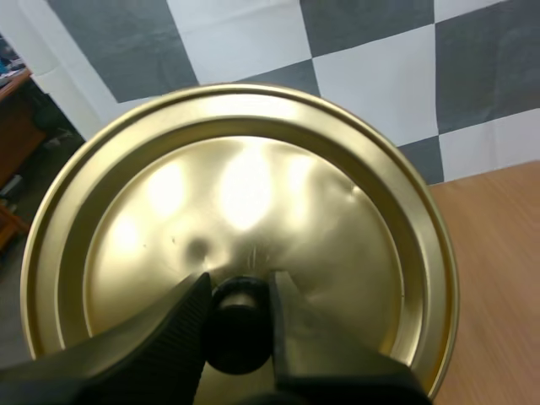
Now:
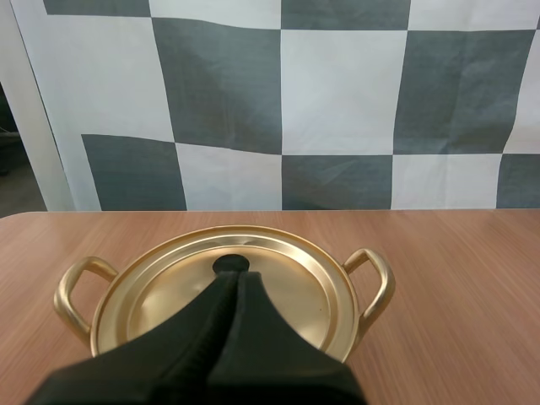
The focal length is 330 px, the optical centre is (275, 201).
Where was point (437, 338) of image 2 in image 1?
[494, 311]
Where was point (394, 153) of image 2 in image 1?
[439, 133]
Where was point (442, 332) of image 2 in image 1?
[498, 305]
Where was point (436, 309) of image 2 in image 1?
[492, 283]
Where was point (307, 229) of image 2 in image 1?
hidden
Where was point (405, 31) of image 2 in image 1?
[432, 25]
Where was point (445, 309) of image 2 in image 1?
[500, 282]
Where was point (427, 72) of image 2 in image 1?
[461, 55]
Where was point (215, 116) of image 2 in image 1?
hidden
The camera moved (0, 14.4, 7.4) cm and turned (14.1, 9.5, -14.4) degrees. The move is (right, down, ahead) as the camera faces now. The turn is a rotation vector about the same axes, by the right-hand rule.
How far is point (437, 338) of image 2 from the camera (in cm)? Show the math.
Match in image 1: (494, 311)
Lens distortion: small
Corrected for the turn = (494, 311) rotated by (-14.1, -9.5, 14.4) degrees = (402, 445)
Disparity in y = 445 - 338 = 107 px
Pixels from centre = 445 - 201 = 244 px
Depth = (focal length * move down - pixels from centre * move ahead) / disparity = (330 * 14.4 - 244 * 7.4) / 107 = (4752 - 1805.6) / 107 = 2946.4 / 107 = 27.5 cm
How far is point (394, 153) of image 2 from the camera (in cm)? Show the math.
Match in image 1: (439, 133)
Lens distortion: small
Corrected for the turn = (439, 133) rotated by (-14.1, -9.5, 14.4) degrees = (376, 249)
Disparity in y = 249 - 153 = 96 px
Pixels from centre = 249 - 201 = 48 px
Depth = (focal length * move down - pixels from centre * move ahead) / disparity = (330 * 14.4 - 48 * 7.4) / 96 = (4752 - 355.2) / 96 = 4396.8 / 96 = 45.8 cm
